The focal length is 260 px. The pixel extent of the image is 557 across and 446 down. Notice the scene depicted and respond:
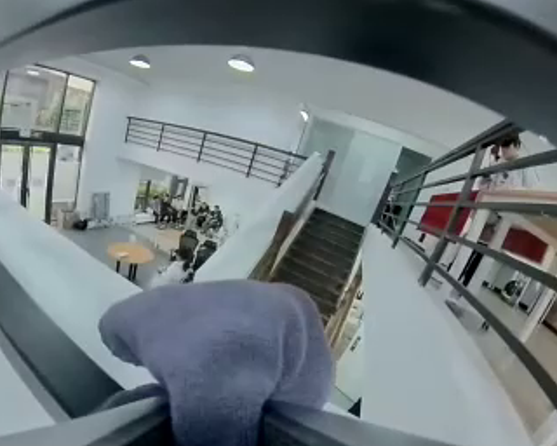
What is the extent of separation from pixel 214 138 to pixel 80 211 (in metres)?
4.910

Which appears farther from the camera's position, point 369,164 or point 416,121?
point 369,164

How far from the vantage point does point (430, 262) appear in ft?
4.788

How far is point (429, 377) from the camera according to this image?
744 mm

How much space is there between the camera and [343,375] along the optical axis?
14.561 feet

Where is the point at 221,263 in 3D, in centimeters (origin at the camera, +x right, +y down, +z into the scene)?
(-58.0, 42.0, 266.4)

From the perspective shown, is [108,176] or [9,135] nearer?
[9,135]

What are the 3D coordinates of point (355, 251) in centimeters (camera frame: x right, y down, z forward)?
(154.1, 54.0, 527.1)

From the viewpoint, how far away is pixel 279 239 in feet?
14.554

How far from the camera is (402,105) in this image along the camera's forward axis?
5489 mm

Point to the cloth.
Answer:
(221,354)

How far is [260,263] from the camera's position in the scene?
4.021m

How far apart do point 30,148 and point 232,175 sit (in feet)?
18.476

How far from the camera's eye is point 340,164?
779.5cm

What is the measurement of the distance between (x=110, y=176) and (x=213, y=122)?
4.021 meters

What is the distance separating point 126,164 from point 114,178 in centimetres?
67.2

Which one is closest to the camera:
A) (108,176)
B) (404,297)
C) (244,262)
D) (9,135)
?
(404,297)

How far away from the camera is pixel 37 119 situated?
5074mm
